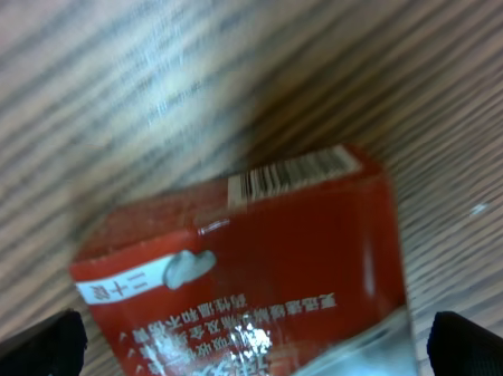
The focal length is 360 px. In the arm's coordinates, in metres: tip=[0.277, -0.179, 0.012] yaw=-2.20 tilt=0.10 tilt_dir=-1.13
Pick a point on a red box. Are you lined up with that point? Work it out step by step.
Red box: pixel (236, 272)
Where the gripper would land: (250, 332)
Offset right in the picture: about -0.003 m
Offset up in the picture: about 0.023 m
Picture right, in the arm's axes = (cos(yaw), sin(yaw)) = (cos(-2.20), sin(-2.20)) = (-0.589, -0.808)
Picture up, in the arm's axes = (-sin(yaw), cos(yaw)) = (0.808, -0.589)
Move = offset right * picture right + offset up * picture up = -0.003 * (-0.589, -0.808) + 0.023 * (0.808, -0.589) = (0.020, -0.011) m
Target = tip + move = (0.277, -0.179) + (0.020, -0.011) = (0.297, -0.190) m
Length of the move = sqrt(0.020^2 + (-0.011)^2) = 0.023 m
Lined up (within 0.02 m)? 0.023 >= 0.02, so no
